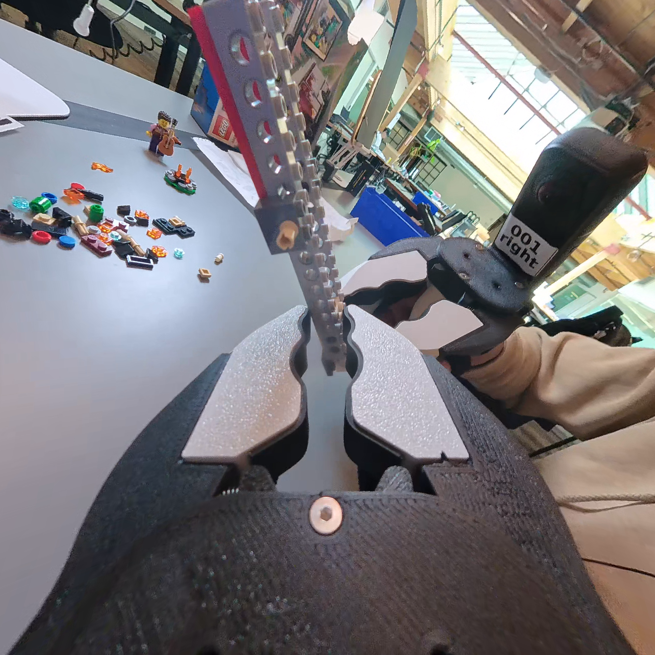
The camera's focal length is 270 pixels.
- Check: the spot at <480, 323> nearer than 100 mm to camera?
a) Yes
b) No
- b)
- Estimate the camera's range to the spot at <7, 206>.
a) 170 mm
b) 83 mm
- a)
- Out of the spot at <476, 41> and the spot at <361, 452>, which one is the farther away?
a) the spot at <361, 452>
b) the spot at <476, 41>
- b)
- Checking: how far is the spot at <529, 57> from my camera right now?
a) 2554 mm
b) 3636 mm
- b)
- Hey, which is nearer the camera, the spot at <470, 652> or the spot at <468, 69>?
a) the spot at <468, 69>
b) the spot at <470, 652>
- b)
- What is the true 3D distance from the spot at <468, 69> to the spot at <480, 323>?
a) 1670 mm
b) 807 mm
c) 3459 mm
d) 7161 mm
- d)
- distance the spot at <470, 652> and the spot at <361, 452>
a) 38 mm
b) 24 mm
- a)
